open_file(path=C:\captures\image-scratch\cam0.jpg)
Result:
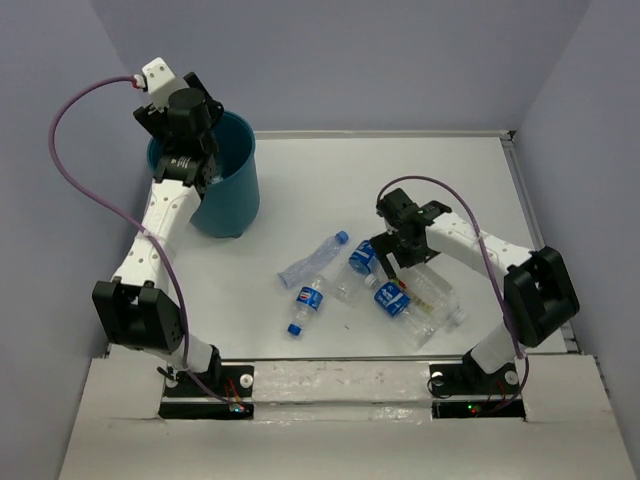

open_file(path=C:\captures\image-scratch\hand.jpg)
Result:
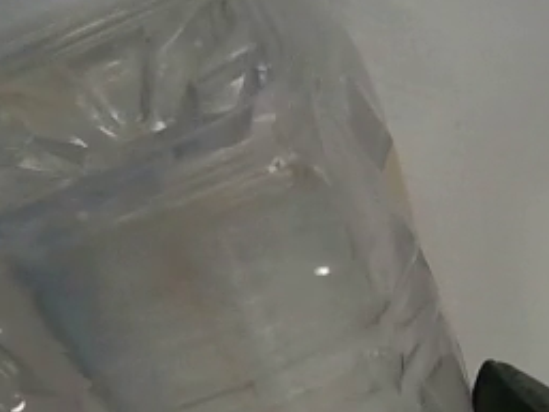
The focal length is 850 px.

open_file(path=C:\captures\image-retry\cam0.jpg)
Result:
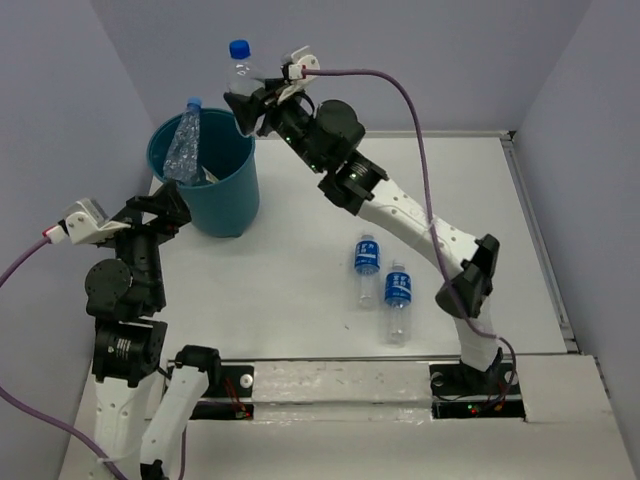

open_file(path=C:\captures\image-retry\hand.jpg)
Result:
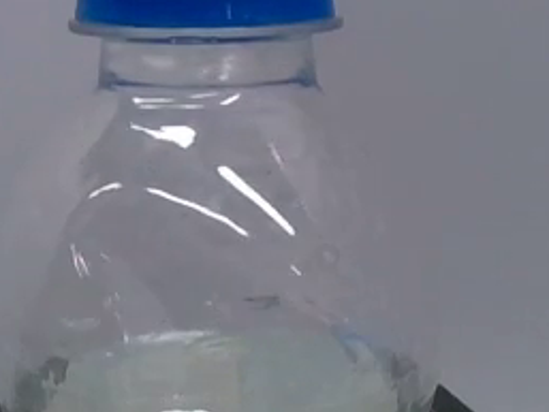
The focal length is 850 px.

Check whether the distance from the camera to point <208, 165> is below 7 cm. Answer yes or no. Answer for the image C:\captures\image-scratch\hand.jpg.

No.

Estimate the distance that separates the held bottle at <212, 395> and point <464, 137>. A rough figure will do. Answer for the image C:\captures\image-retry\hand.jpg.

48 cm.

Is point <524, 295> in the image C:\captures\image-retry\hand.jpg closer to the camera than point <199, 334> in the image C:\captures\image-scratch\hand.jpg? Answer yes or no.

No.

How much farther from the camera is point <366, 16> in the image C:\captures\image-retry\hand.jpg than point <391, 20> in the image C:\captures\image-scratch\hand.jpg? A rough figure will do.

38 cm.

